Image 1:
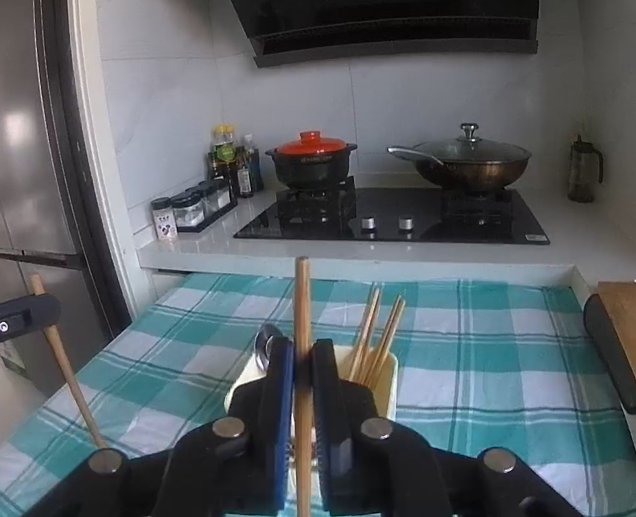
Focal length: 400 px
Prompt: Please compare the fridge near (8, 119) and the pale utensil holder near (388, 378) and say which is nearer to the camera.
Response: the pale utensil holder

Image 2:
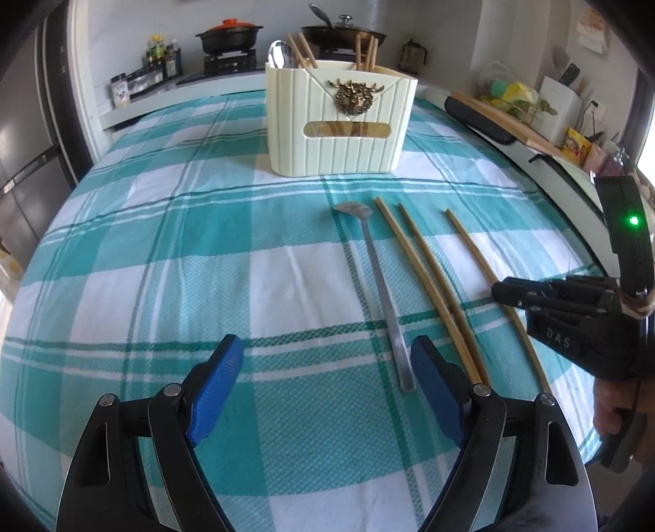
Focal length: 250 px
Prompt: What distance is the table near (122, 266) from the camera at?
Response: about 17.6 centimetres

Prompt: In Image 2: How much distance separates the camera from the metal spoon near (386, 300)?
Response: about 17.2 centimetres

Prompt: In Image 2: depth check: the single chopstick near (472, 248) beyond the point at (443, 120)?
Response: no

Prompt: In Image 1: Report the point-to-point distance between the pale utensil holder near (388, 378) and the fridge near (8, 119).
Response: about 122.7 centimetres

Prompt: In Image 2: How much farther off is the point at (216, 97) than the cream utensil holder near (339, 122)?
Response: about 28.8 centimetres

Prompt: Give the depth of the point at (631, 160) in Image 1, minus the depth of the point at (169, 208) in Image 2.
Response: 50.2 centimetres

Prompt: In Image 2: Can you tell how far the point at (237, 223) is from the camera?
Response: about 21.6 centimetres

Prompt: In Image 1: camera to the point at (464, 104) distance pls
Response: about 112.0 centimetres

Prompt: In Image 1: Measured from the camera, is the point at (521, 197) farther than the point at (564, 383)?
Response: yes

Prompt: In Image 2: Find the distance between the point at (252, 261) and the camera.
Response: about 19.1 centimetres

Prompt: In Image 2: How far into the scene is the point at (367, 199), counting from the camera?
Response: about 25.0 centimetres

